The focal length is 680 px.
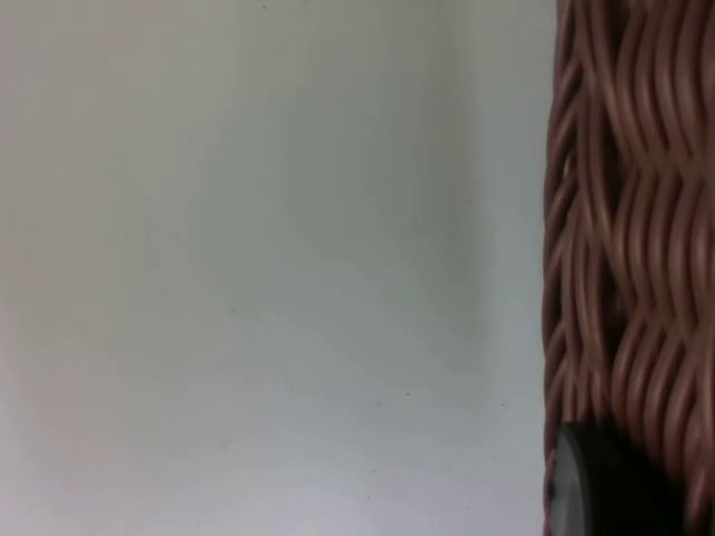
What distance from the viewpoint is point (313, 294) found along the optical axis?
0.311 m

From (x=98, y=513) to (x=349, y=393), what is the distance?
11.5 centimetres

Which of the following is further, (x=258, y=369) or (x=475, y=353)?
(x=475, y=353)

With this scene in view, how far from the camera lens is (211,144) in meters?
0.291

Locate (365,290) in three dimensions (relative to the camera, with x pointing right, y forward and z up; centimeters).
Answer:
(0.2, 32.2, -0.5)

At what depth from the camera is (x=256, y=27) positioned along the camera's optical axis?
29.9 centimetres

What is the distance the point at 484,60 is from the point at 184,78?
0.151 meters

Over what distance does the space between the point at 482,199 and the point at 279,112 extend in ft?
0.369

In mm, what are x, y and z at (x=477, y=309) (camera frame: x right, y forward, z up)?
(59, 349, -15)

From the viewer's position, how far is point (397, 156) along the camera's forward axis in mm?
328

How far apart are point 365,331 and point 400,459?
6.5 cm

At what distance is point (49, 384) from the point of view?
266 millimetres

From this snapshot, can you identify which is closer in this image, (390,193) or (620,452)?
(620,452)

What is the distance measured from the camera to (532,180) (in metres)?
0.362

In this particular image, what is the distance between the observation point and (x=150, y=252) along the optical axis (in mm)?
281

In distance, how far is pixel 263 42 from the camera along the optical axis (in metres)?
0.300

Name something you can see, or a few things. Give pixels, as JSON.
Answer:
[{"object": "woven wall", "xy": [631, 225]}]

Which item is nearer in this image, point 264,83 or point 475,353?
point 264,83
